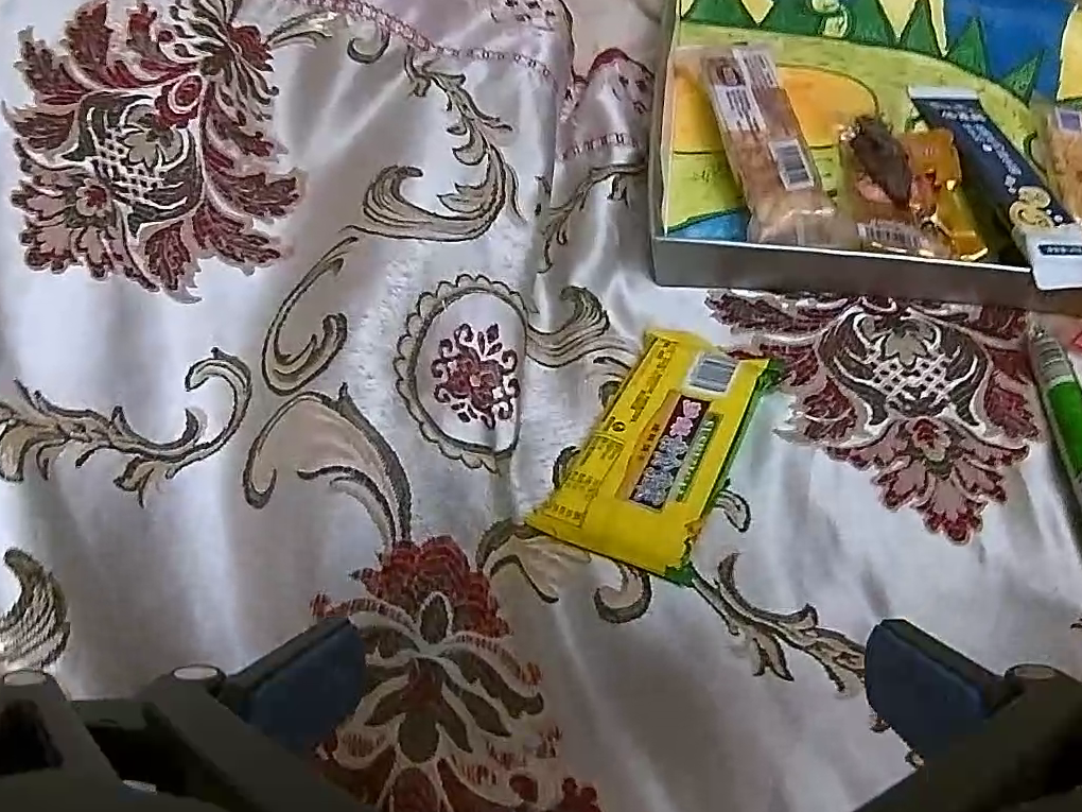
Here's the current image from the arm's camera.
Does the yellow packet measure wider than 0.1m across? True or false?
False.
